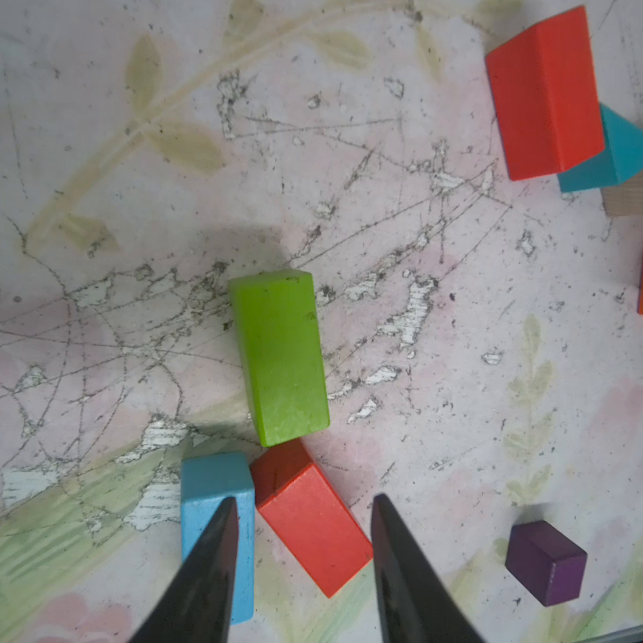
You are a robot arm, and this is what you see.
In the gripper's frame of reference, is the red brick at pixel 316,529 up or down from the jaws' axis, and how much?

0.059 m down.

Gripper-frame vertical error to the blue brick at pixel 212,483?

0.035 m down.

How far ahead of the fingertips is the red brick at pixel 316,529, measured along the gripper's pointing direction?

0.037 m.

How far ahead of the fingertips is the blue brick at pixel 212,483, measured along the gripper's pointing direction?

0.040 m.

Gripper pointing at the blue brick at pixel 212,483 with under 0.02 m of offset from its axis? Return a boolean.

False

